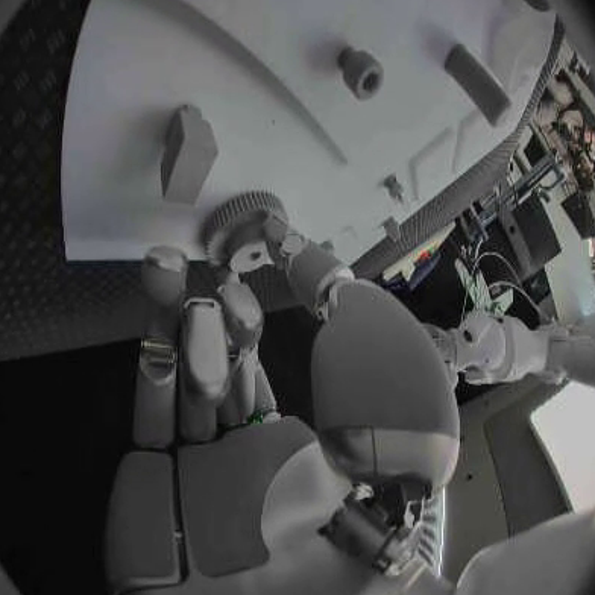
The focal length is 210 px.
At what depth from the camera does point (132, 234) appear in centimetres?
8.6

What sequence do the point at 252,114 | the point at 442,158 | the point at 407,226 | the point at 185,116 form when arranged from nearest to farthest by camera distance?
1. the point at 185,116
2. the point at 252,114
3. the point at 442,158
4. the point at 407,226

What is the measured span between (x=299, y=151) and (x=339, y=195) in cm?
6.8

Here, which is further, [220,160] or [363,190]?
[363,190]

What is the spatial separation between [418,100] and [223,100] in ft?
0.36

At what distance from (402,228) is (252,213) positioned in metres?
0.35

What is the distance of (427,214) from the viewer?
0.37m

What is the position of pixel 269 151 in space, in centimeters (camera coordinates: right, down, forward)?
(-1.4, -6.1, 9.4)

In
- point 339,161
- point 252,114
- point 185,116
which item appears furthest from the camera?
point 339,161

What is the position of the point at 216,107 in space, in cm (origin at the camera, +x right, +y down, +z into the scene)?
(-3.1, -6.0, 6.2)

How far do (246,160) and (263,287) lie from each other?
0.592 ft

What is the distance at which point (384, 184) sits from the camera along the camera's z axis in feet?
0.58

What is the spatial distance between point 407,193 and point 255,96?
22.5 cm

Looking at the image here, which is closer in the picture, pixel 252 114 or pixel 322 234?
pixel 252 114

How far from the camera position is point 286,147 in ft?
0.32

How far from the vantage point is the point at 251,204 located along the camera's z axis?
0.360ft

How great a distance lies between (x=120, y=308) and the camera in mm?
130

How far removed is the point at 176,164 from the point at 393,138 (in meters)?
0.14

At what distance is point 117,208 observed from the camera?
0.227 feet

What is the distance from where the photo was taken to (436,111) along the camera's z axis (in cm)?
10.9

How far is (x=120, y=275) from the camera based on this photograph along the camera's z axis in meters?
0.10

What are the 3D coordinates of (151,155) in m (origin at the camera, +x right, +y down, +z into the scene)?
(-0.059, -0.048, 0.062)

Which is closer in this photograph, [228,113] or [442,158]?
[228,113]
